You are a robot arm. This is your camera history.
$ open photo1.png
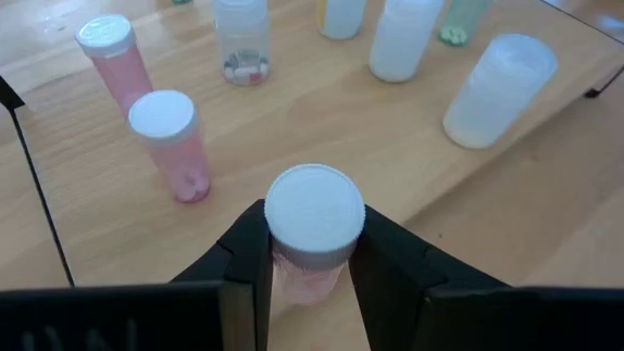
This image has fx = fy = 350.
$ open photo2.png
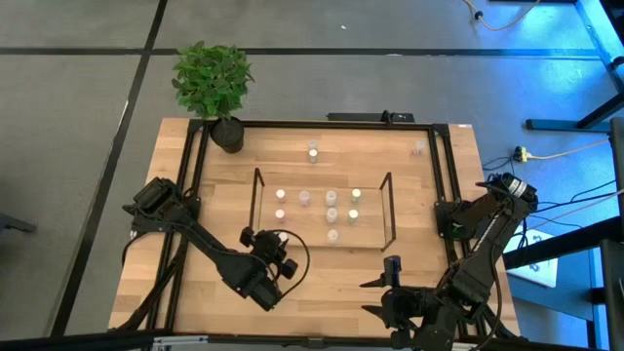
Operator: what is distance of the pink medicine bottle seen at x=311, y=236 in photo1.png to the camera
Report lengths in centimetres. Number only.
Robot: 8.8
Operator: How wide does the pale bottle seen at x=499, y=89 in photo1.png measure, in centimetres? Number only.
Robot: 3.4
